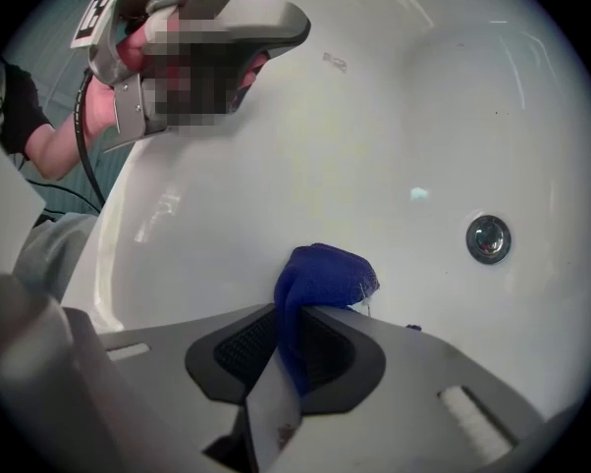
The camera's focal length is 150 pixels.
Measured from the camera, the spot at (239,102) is 10.5 cm away.
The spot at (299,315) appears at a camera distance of 10.1 cm.
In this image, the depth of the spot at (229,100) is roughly 9.2 cm.
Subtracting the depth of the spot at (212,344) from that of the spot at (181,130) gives 8.8 cm.
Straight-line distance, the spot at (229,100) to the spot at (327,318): 18.3 cm.
